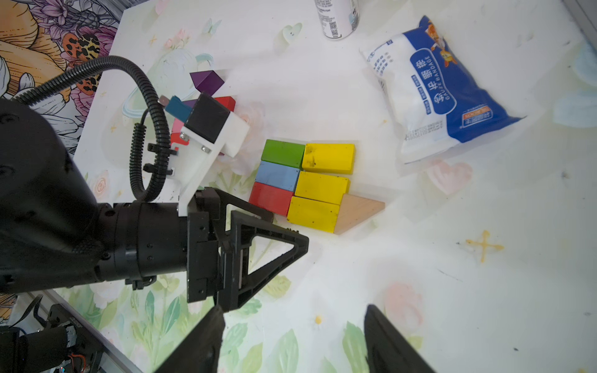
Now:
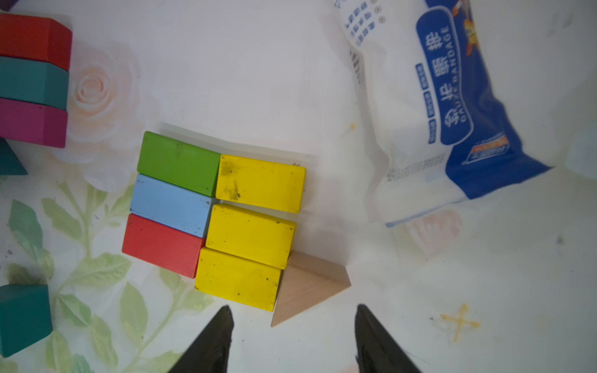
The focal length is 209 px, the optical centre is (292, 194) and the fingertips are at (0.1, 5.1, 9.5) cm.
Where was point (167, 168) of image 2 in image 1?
[276, 155]
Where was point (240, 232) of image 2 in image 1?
[315, 185]
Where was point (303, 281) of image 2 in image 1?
[352, 202]
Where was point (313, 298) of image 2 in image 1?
[360, 212]
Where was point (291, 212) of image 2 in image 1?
[346, 170]
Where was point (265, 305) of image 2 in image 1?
[330, 228]
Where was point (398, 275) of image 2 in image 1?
[426, 210]
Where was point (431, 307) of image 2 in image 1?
[457, 234]
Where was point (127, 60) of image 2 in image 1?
[259, 108]
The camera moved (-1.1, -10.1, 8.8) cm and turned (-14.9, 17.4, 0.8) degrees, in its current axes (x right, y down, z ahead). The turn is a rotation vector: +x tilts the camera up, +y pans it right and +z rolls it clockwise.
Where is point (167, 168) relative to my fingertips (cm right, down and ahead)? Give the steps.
Match in image 1: (276, 155)
Lens distortion: small
Corrected for the turn = (276, 155) rotated by (14.9, -17.4, -0.8) degrees = (202, 89)
Shift in y = 89 - 168 = -79 px
Pixels from centre = 89 - 194 = -105 px
Depth = (focal length · move down - pixels from centre · move ahead) / shift = (209 · (-10.1) - (-105) · 8.8) / (-79) = (-2110.9 - (-924)) / (-79) = -1186.9 / (-79) = 15.0 cm
Right of the camera = (x - centre x) · depth / focal length = (167 - 292) · 15.0 / 209 = -9.0 cm
Down from the camera = (y - centre y) · depth / focal length = (168 - 194) · 15.0 / 209 = -1.9 cm
From the fingertips = (right, down, depth) - fingertips = (-9.0, -1.9, 15.0) - (0.1, 5.1, 9.5) = (-9.1, -7.0, 5.5) cm
Between the fingers? no
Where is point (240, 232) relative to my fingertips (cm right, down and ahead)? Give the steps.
Match in image 1: (315, 185)
Lens distortion: small
Corrected for the turn = (315, 185) rotated by (14.9, -17.4, -0.8) degrees = (250, 128)
Shift in y = 128 - 232 = -104 px
Pixels from centre = 128 - 194 = -66 px
Depth = (focal length · move down - pixels from centre · move ahead) / shift = (209 · (-10.1) - (-66) · 8.8) / (-104) = (-2110.9 - (-580.8)) / (-104) = -1530.1 / (-104) = 14.7 cm
Right of the camera ≈ -3.7 cm
Down from the camera ≈ 2.5 cm
From the fingertips = (right, down, depth) - fingertips = (-3.7, 2.5, 14.7) - (0.1, 5.1, 9.5) = (-3.8, -2.6, 5.2) cm
Between the fingers? no
